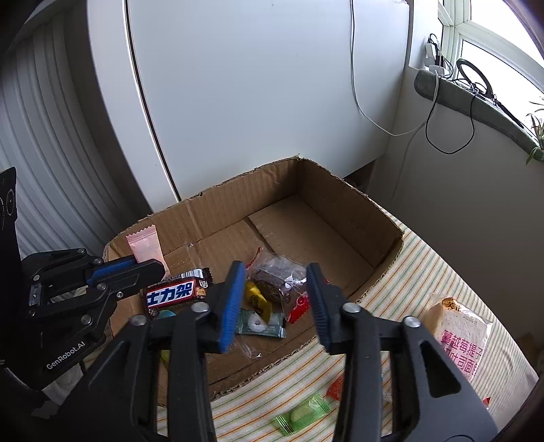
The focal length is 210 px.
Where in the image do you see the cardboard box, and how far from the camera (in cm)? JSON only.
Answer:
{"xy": [357, 218], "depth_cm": 21.4}

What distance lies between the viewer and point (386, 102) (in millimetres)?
435

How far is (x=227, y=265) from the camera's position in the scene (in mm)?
219

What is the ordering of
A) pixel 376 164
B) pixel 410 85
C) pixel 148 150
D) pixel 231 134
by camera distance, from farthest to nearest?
pixel 376 164 → pixel 410 85 → pixel 231 134 → pixel 148 150

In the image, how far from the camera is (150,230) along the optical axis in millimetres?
122

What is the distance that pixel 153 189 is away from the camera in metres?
0.23

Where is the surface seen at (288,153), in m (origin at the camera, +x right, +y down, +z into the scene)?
(0.026, -0.106, 0.351)

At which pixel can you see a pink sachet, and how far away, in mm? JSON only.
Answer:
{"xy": [145, 243], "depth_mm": 120}

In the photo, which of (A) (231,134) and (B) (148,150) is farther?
(A) (231,134)

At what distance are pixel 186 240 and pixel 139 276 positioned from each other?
120 millimetres

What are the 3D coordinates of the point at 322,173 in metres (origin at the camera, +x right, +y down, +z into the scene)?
(0.058, -0.048, 0.236)

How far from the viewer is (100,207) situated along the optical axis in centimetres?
30.2

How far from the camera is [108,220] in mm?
326

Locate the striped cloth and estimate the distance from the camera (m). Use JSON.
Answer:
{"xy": [422, 258], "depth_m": 0.211}

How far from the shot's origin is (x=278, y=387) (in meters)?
0.14

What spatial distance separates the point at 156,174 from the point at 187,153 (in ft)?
0.15

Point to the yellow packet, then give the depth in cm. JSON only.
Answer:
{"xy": [255, 296], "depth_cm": 17.6}

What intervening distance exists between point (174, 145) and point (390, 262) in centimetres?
25.4

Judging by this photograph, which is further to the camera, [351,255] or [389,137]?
[389,137]

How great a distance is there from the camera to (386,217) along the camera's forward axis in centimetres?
17.9

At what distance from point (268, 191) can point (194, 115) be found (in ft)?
0.43
